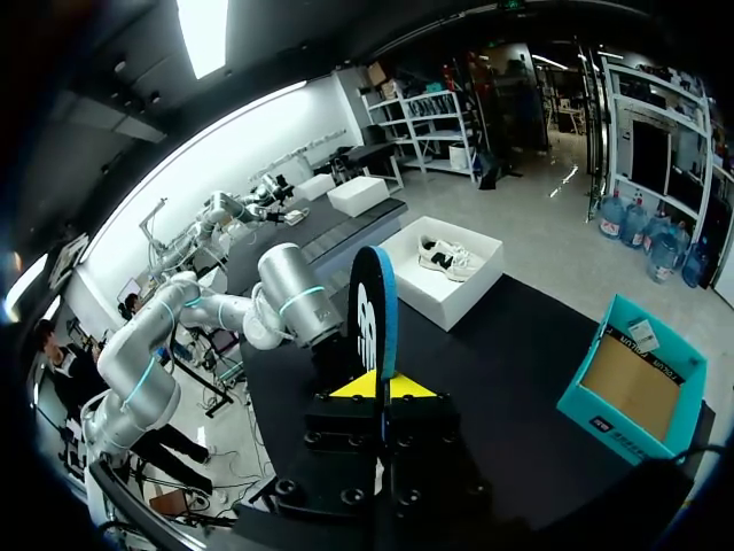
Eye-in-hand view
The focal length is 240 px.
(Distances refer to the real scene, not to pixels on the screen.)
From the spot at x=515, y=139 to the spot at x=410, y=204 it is 362.2 cm.
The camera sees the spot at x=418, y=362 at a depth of 65.5 cm.
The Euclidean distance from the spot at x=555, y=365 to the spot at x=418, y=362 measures 39.2 cm.
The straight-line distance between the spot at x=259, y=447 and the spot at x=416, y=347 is 152.9 cm.
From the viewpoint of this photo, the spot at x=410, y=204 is 321.8 cm away.
